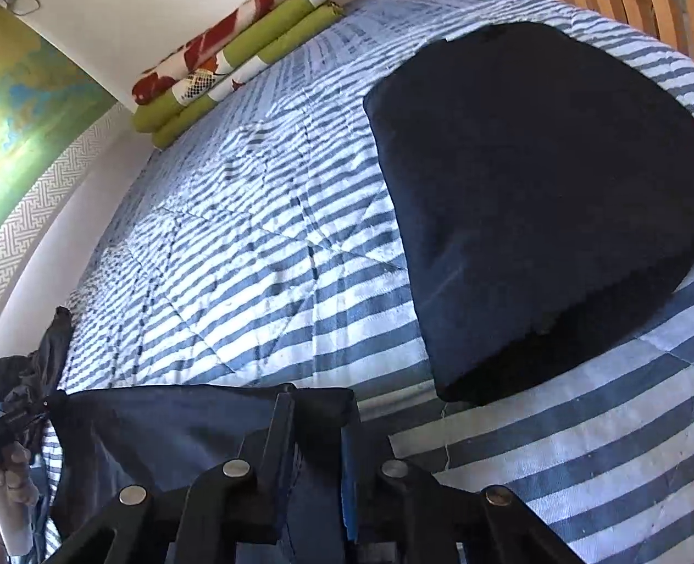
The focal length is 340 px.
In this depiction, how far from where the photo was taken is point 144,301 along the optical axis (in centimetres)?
35.6

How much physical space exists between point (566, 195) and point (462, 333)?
6.4 cm

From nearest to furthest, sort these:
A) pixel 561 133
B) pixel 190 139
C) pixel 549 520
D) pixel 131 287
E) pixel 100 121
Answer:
pixel 549 520
pixel 561 133
pixel 131 287
pixel 190 139
pixel 100 121

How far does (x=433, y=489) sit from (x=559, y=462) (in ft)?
0.21

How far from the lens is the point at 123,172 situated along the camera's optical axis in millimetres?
1224

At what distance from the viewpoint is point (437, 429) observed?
4.90 inches

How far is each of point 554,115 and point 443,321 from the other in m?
0.11

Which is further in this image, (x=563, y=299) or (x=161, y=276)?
(x=161, y=276)

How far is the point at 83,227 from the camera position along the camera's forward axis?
95.5cm

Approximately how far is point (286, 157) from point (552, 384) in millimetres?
323

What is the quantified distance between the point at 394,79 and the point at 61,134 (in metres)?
1.42

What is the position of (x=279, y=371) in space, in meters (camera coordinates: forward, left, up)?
(0.185, 0.038, -0.050)

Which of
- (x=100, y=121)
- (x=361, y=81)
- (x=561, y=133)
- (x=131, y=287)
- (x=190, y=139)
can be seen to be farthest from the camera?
(x=100, y=121)

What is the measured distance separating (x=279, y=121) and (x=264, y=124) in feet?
0.14

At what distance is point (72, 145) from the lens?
951 mm

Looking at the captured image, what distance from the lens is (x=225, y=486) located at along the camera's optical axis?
6.4 centimetres

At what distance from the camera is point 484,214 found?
0.12m

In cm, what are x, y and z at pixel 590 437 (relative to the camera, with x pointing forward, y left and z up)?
(9.0, -9.1, -5.2)

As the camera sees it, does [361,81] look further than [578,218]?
Yes

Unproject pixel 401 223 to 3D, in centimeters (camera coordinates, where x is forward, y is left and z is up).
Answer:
(16.5, -2.7, 2.9)

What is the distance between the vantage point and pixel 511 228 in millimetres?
110

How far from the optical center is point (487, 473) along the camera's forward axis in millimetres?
104

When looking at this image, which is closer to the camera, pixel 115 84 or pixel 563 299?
pixel 563 299
